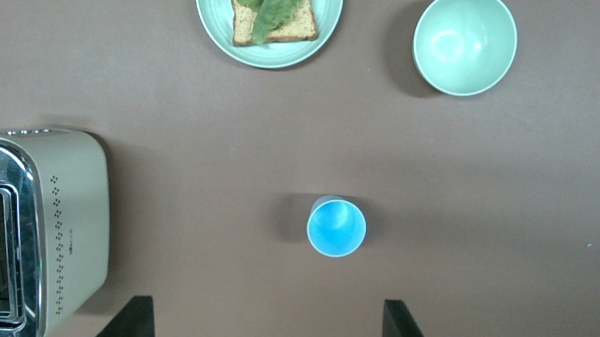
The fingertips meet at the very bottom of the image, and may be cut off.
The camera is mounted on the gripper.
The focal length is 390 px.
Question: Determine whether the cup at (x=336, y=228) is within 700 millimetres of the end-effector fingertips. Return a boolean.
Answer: true

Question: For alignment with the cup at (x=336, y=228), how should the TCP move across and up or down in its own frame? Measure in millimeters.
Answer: Go 73 millimetres right and 58 millimetres down.

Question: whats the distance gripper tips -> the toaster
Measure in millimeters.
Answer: I'd put it at 358 millimetres.

